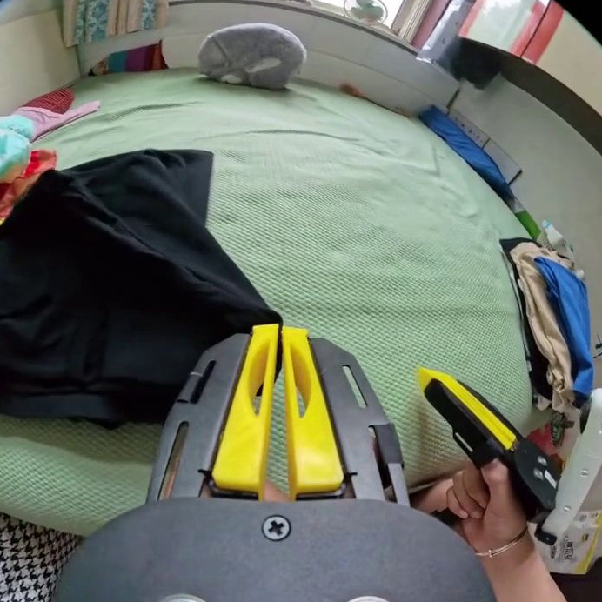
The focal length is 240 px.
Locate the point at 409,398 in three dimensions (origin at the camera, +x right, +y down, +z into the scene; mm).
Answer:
(139, 117, 274)

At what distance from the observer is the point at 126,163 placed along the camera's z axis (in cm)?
28.2

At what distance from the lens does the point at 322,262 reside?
1.131 ft

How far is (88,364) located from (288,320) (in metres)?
0.218

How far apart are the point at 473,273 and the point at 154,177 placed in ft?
1.968

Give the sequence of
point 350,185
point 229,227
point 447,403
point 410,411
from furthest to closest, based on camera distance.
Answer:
point 350,185
point 229,227
point 410,411
point 447,403

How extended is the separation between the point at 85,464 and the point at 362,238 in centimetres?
48.6

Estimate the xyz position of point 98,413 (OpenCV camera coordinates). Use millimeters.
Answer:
(-171, 88, 145)

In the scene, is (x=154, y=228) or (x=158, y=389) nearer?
(x=158, y=389)

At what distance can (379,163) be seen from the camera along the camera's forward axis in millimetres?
585

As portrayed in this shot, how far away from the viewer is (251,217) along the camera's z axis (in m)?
0.348

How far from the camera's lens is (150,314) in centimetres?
22.3

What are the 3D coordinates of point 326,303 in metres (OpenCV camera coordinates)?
(0.033, 0.002, 0.313)

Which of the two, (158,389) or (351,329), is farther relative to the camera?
(351,329)

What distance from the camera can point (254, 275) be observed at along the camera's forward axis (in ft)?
0.981

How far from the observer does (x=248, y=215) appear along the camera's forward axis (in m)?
0.349

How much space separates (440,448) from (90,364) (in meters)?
0.422

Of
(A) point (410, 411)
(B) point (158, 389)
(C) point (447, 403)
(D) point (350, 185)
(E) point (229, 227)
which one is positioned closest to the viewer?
(B) point (158, 389)

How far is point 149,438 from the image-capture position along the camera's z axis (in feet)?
0.605

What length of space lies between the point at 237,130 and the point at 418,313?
21.71 inches

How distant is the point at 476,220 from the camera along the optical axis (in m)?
0.606

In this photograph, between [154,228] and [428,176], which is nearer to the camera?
[154,228]

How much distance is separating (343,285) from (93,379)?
31.2 centimetres
